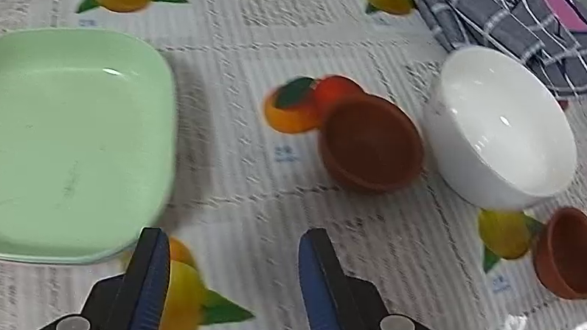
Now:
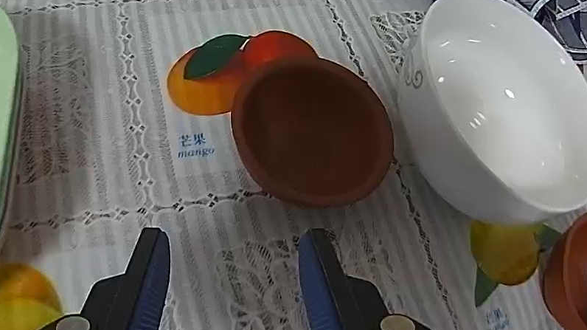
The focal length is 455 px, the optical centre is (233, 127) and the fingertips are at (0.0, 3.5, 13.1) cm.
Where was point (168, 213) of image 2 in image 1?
[271, 200]
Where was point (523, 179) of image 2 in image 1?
[518, 178]
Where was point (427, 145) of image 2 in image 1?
[446, 157]
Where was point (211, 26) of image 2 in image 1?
[289, 70]
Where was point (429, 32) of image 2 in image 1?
[446, 77]
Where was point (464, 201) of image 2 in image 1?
[473, 195]
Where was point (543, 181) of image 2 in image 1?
[532, 181]
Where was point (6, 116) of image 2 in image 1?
[173, 124]
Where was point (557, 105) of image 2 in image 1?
[540, 130]
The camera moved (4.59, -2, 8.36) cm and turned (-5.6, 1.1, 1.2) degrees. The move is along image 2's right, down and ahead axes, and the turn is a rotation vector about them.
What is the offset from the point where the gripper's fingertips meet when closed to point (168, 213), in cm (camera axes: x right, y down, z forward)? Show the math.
Same point in image 1: (271, 200)
Lens distortion: small
With the camera's turn undone = (271, 200) rotated by (5.6, -1.1, -1.2) degrees = (263, 154)
Parallax in x = 263 − 168 = 95 px
Pixels from centre = 263 − 233 = 30 px
Depth = (focal length × move right − pixels from centre × move ahead) ÷ parallax = (455 × 4.59 − 30 × 8.36) ÷ 95 = (2088.45 − 250.8) ÷ 95 = 1837.65 ÷ 95 = 19.3 cm
Right of the camera = (x − centre x) × depth ÷ focal length = (168 − 233) × 19.3 ÷ 455 = -2.8 cm
Down from the camera = (y − centre y) × depth ÷ focal length = (213 − 127) × 19.3 ÷ 455 = 3.6 cm
From the fingertips = (right, down, depth) − fingertips = (-2.8, 3.6, 19.3) − (0.0, 3.5, 13.1) = (-2.8, 0.1, 6.2) cm
Would closing now pinch that exact spot? no
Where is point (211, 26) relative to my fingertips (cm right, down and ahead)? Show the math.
Same point in image 1: (289, 70)
Lens distortion: small
With the camera's turn undone = (289, 70) rotated by (5.6, -1.1, -1.2) degrees = (279, 23)
Parallax in x = 279 − 211 = 68 px
Pixels from centre = 279 − 233 = 46 px
Depth = (focal length × move right − pixels from centre × move ahead) ÷ parallax = (455 × 4.59 − 46 × 8.36) ÷ 68 = (2088.45 − 384.56) ÷ 68 = 1703.89 ÷ 68 = 25.1 cm
Right of the camera = (x − centre x) × depth ÷ focal length = (211 − 233) × 25.1 ÷ 455 = -1.2 cm
Down from the camera = (y − centre y) × depth ÷ focal length = (26 − 127) × 25.1 ÷ 455 = -5.6 cm
From the fingertips = (right, down, depth) − fingertips = (-1.2, -5.6, 25.1) − (0.0, 3.5, 13.1) = (-1.2, -9.1, 12.0) cm
Would closing now pinch that exact spot? no
